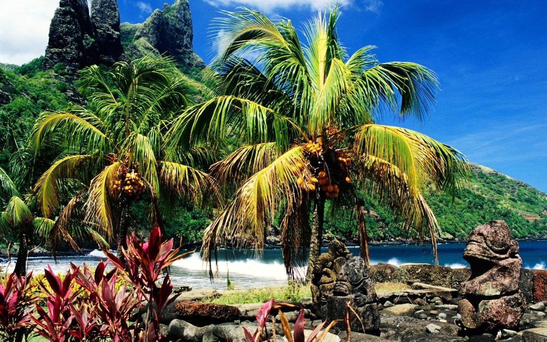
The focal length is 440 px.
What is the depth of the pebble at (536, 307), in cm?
782.4
